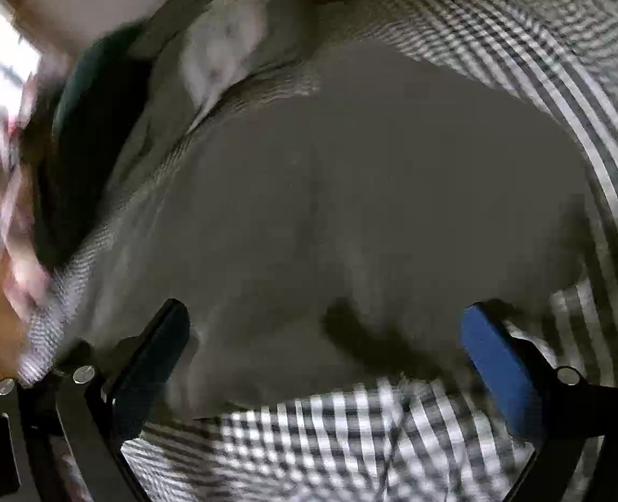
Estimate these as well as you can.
From where the camera stands, is pixel 494,207 or pixel 271,438 closer?
pixel 494,207
What's the depth to pixel 453,251? Use centimeters.
16.7 cm
Work out how far pixel 342,443 is from the camera's viewpoint. Use centimeters.
19.4 cm
From this vantage point, how far off is pixel 524,270? Use centimeters.
14.3 cm
I'd like the distance from the camera to pixel 215,29. Use centimeters.
47.0 cm
Camera distance of pixel 162,53? Use centimeters.
54.4 cm
Let me check the distance from pixel 162,53 to pixel 342,443. Use centimeters.
71.0 cm
